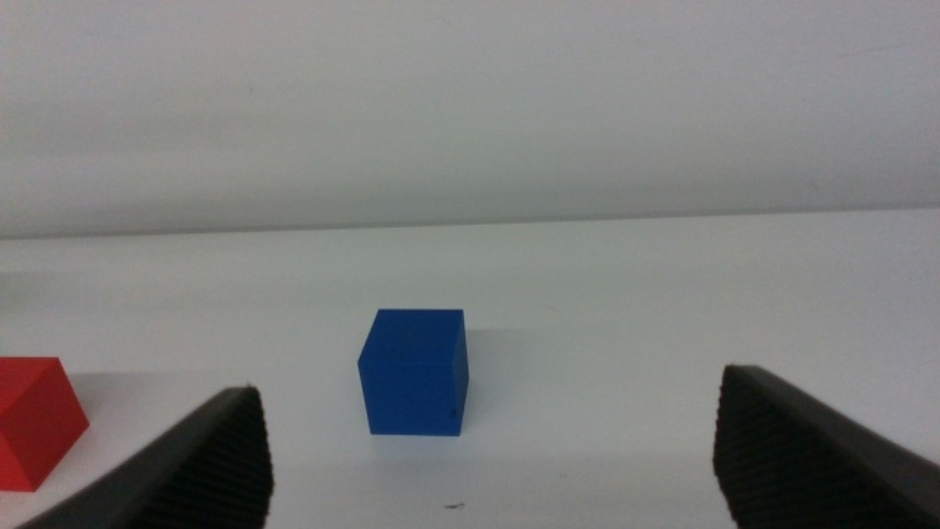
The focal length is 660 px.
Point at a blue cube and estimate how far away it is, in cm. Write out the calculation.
Position in the image: (413, 359)
Endpoints: (412, 433), (414, 310)
Size in the image = √((414 - 412)² + (433 - 310)²) = 123 px
True size ≈ 6.8 cm
Distance = focal length × true size / size in the image = 660 × 6.8 / 123 = 36.5 cm
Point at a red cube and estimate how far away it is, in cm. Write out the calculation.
Position in the image: (44, 423)
Endpoints: (44, 357), (44, 481)
Size in the image = 481 - 357 = 124 px
True size ≈ 6.5 cm
Distance = focal length × true size / size in the image = 660 × 6.5 / 124 = 34.6 cm
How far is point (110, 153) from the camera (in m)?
0.636
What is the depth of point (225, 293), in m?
0.506
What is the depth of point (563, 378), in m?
0.403
